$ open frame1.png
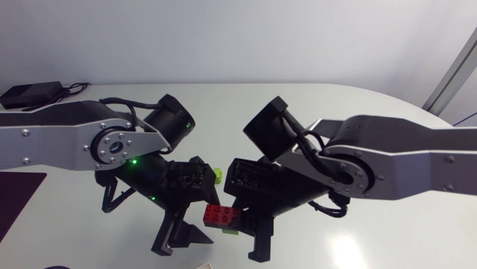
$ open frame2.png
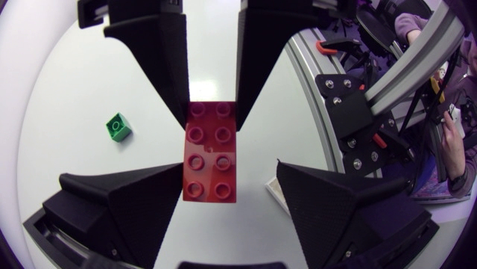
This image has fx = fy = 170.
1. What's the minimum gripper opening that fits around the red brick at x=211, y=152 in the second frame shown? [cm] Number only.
3.0
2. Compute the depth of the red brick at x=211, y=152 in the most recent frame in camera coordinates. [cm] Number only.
9.6
